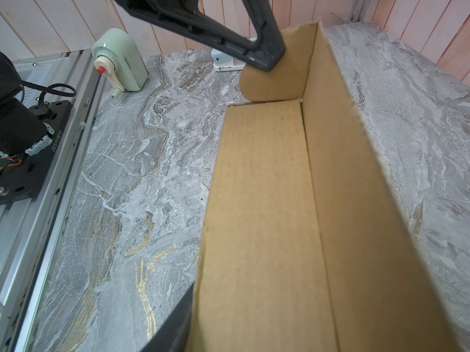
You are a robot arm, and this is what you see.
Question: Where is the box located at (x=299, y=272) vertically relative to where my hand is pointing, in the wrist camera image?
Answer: up by 0.028 m

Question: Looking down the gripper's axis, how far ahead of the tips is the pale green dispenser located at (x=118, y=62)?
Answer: 0.340 m

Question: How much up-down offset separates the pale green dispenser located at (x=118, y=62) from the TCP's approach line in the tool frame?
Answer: up by 0.085 m

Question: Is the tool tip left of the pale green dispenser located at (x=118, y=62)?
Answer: no

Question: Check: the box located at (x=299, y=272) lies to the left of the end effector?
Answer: no

